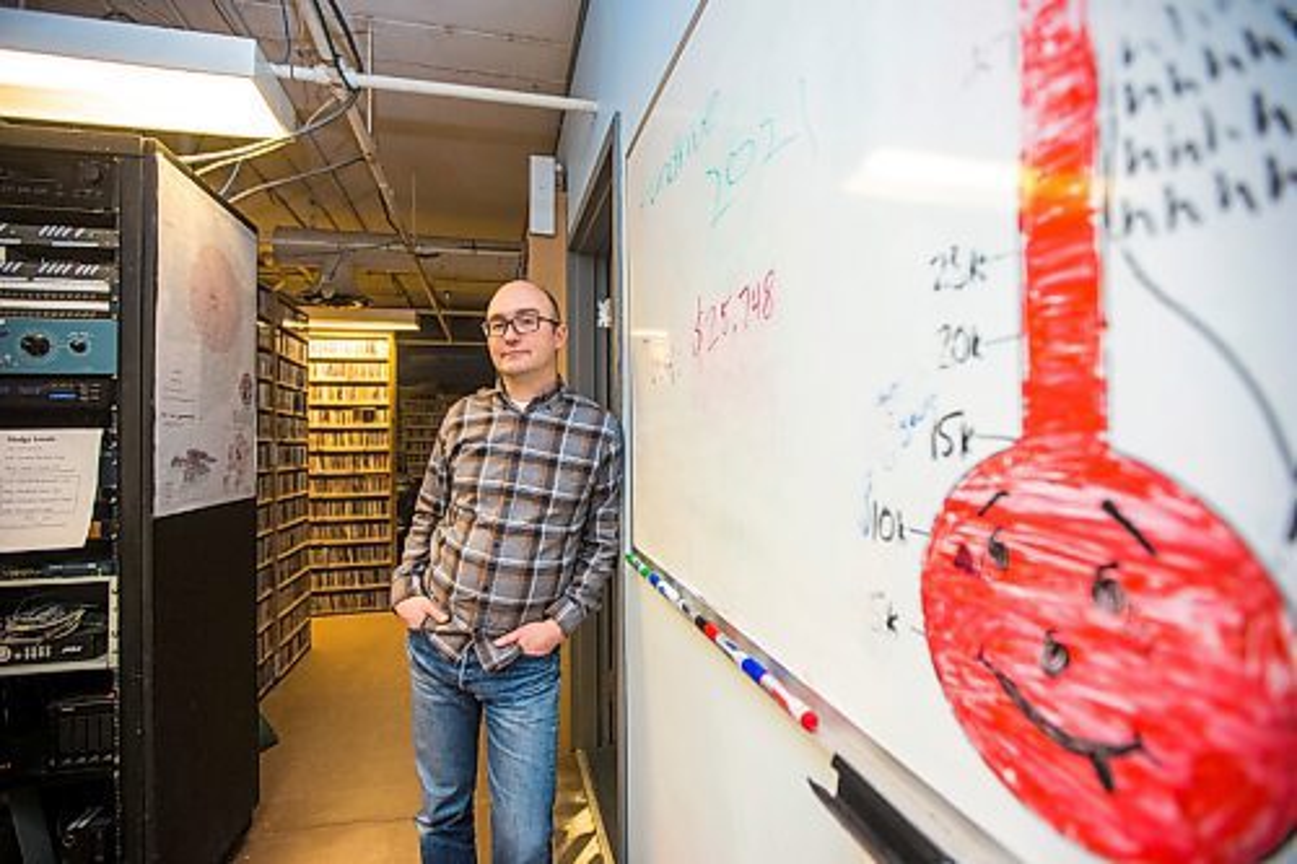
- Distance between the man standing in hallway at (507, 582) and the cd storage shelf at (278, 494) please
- 249 cm
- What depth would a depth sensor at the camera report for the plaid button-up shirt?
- 157 cm
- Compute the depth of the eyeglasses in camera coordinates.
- 165 cm
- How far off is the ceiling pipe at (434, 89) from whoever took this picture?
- 209 cm
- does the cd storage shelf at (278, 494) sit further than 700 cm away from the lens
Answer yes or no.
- no
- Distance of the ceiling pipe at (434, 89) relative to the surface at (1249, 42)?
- 194 cm
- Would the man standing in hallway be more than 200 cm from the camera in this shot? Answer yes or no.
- no
